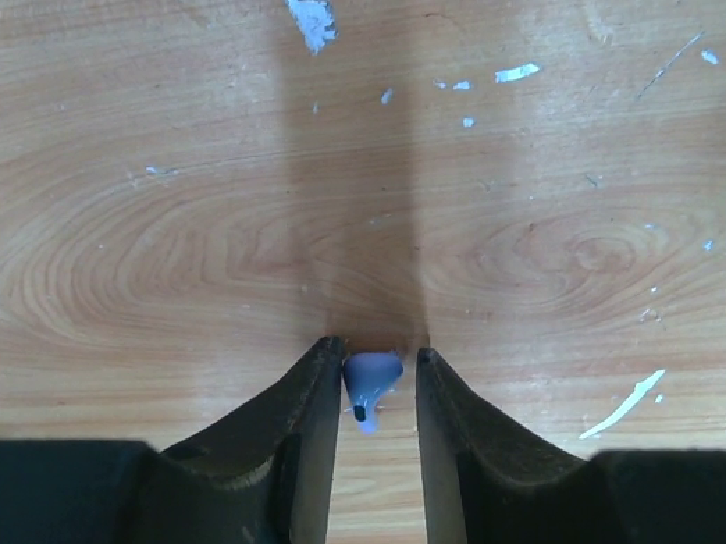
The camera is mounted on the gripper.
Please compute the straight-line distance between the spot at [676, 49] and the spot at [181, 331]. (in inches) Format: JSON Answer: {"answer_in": 5.3}
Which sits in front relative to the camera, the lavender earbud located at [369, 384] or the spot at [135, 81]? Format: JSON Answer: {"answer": "spot at [135, 81]"}
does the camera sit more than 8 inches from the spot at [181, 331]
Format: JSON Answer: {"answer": false}
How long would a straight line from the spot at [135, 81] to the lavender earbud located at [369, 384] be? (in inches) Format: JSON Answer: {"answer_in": 3.6}
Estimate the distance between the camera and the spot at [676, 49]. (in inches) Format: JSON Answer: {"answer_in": 4.2}
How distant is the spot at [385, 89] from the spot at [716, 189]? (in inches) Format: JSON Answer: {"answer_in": 3.1}
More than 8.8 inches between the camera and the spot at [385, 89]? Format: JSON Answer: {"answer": false}
